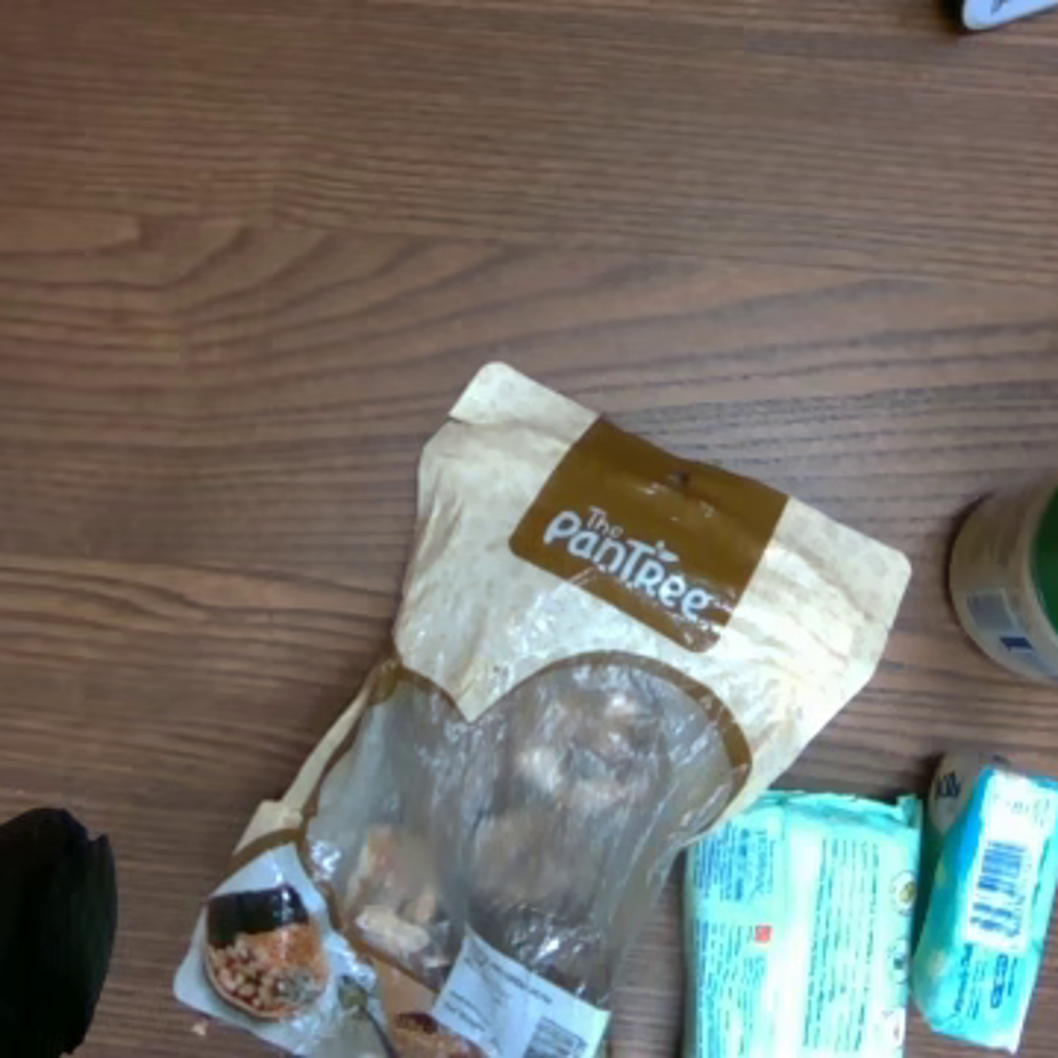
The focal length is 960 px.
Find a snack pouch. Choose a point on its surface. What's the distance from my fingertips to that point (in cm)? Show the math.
Where the fingertips would meet: pixel (549, 869), depth ≈ 9.5 cm
Snack pouch: pixel (800, 871), depth ≈ 28.8 cm
Forward = object depth - fingertip depth = 28.8 - 9.5 = 19.3 cm
Right of the fingertips ≈ 7.4 cm
Down from the fingertips ≈ 6.9 cm
Straight-line distance = √(forward² + right² + down²) = √(19.3² + 7.4² + 6.9²) = 21.8 cm
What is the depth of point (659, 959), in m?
0.310
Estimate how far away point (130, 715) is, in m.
0.319
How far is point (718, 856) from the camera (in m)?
0.289
